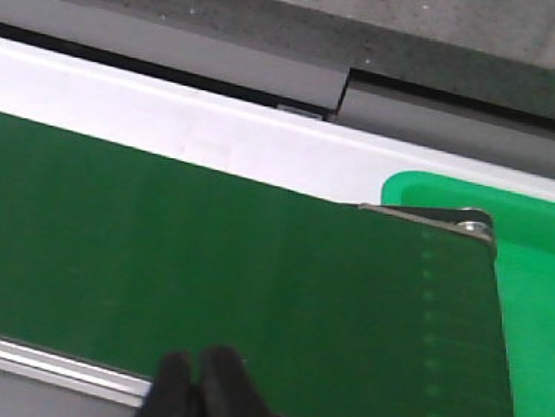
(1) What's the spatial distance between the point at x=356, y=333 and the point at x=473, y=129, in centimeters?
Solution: Straight line: 30.2 cm.
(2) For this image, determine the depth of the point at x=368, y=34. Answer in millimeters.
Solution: Depth: 543 mm.
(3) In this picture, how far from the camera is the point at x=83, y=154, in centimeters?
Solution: 39.5 cm from the camera.
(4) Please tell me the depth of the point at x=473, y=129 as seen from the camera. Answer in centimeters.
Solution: About 59.9 cm from the camera.
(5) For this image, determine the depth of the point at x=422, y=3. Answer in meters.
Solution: The point at x=422, y=3 sits about 0.583 m away.
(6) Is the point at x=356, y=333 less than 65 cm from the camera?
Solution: yep
